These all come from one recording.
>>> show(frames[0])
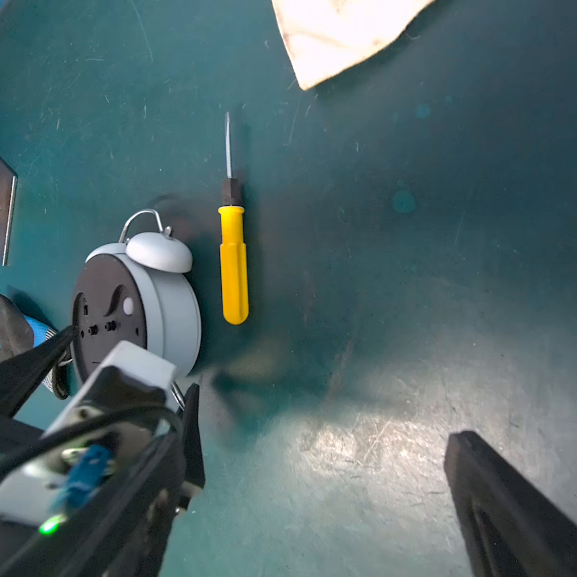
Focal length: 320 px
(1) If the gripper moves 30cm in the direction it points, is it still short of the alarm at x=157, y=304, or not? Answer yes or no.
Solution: no
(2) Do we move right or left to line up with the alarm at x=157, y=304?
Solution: left
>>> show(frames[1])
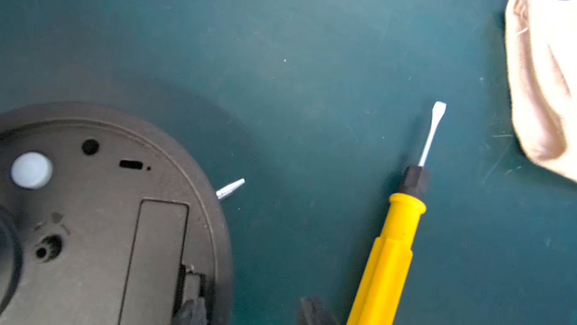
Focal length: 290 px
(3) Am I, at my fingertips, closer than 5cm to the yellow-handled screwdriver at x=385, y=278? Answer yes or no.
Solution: no
